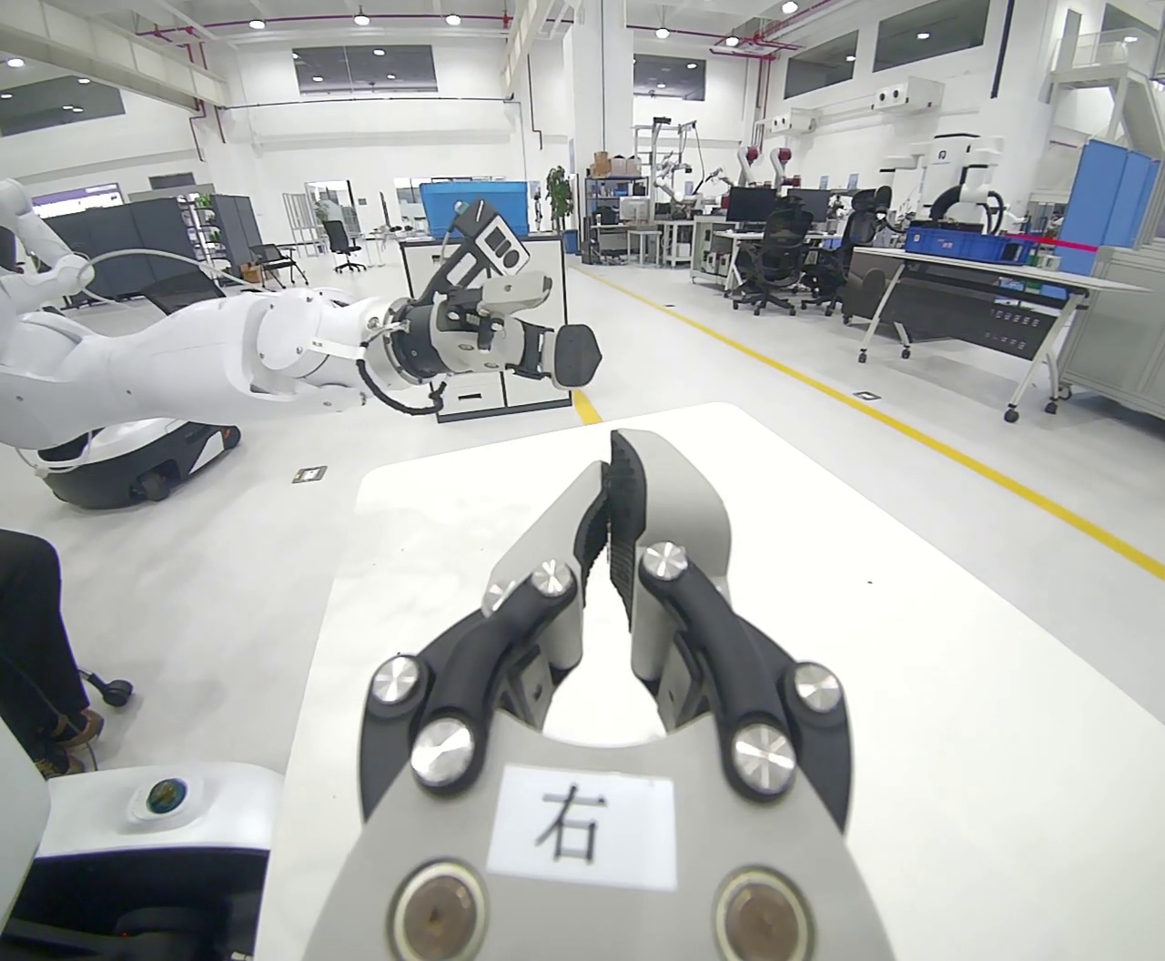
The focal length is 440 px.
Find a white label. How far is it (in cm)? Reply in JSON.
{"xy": [560, 825], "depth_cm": 5.6}
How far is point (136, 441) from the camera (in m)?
1.714
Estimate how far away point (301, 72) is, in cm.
561.1
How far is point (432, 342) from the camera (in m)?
0.358
